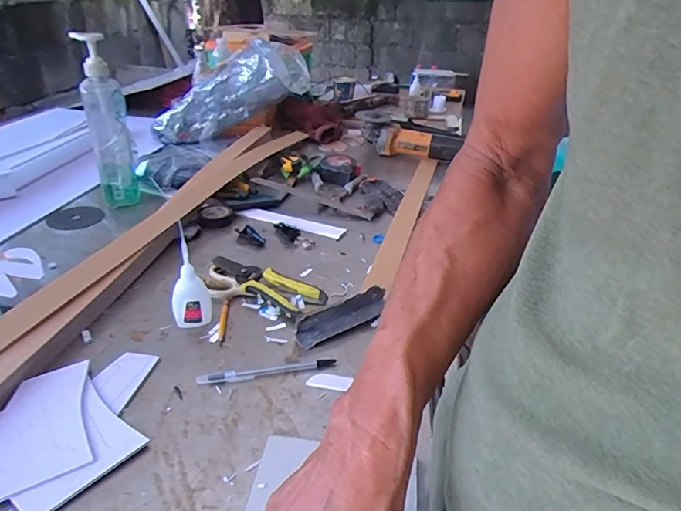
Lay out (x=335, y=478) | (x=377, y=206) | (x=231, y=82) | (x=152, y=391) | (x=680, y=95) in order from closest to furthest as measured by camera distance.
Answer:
(x=680, y=95) < (x=335, y=478) < (x=152, y=391) < (x=377, y=206) < (x=231, y=82)

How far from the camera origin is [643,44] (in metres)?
0.173

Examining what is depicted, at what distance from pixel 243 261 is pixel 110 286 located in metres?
0.190

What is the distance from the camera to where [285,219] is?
84.9cm

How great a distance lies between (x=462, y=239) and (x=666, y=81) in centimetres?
17.4

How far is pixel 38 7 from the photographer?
2153 mm

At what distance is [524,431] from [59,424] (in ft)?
1.405

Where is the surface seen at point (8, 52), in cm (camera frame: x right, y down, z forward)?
(-131.9, -80.4, 193.0)

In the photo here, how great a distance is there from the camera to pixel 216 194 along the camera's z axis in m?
0.871

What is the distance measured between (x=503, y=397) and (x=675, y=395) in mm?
72

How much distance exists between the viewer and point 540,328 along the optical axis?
9.24 inches

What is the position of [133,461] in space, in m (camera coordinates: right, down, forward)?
(-0.184, 0.182, 0.431)

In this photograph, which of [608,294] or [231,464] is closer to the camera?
[608,294]

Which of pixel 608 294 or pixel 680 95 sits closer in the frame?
pixel 680 95

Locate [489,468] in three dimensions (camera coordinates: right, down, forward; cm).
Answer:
(7.3, 10.4, 23.8)

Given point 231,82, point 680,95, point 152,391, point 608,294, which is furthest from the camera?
point 231,82

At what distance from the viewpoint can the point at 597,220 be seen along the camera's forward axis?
0.215 m

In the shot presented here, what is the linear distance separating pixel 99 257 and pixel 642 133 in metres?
0.635

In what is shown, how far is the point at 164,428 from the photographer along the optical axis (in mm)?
463

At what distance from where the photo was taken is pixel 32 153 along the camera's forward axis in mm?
963

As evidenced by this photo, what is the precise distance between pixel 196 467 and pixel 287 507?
0.196m

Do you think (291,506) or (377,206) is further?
(377,206)

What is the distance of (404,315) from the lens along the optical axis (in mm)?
307
